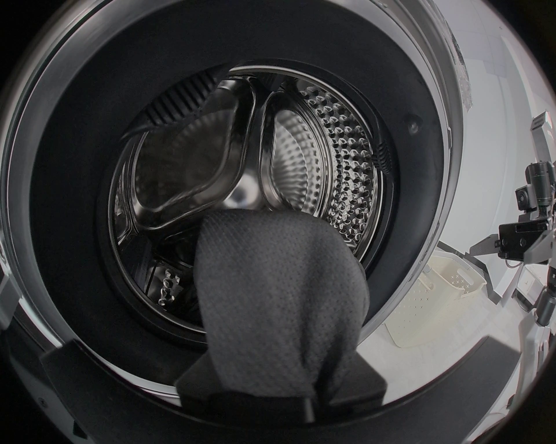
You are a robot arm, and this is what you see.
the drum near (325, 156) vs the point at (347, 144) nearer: the point at (347, 144)
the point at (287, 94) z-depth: 27.9 centimeters
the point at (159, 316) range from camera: 11.0 centimeters
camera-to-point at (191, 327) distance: 14.4 centimeters
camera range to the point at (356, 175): 32.8 centimeters
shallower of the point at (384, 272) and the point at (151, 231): the point at (384, 272)
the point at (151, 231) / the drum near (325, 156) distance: 46.8 centimeters
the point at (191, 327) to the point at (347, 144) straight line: 43.6 centimeters
